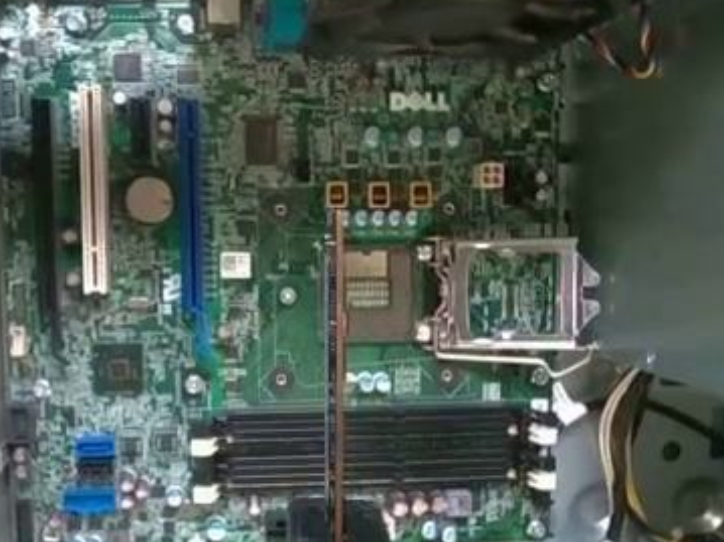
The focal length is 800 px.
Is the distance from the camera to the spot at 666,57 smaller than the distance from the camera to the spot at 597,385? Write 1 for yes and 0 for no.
1
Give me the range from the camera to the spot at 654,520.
around 0.400 m
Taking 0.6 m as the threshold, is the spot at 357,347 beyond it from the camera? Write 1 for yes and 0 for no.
0
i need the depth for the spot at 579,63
around 0.367 m
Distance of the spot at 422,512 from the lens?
around 0.358 m
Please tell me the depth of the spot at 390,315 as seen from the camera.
around 0.359 m
